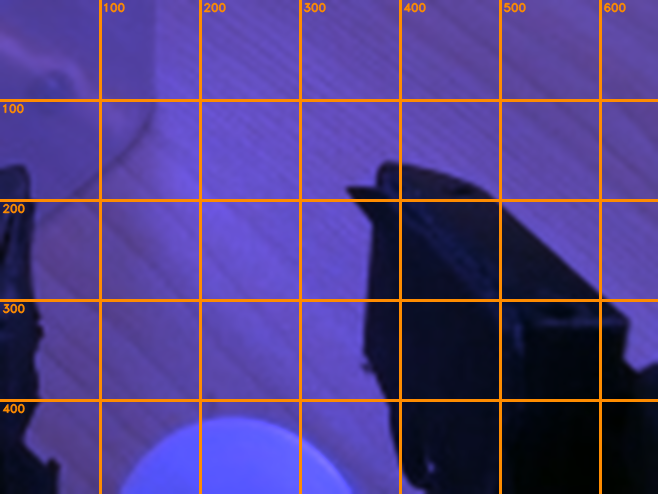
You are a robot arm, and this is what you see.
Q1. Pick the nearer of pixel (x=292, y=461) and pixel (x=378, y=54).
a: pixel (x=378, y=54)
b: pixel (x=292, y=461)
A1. b

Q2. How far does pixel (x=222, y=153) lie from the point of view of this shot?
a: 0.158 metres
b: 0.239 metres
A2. b

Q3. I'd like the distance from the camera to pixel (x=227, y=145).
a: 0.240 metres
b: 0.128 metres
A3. a

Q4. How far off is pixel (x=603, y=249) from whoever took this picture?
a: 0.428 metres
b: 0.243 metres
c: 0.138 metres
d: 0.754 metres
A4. b

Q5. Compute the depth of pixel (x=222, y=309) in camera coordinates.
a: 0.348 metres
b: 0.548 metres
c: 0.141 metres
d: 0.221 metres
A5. d

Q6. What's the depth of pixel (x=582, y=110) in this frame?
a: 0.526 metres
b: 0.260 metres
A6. b

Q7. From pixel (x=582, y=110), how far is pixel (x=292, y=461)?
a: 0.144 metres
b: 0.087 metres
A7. a

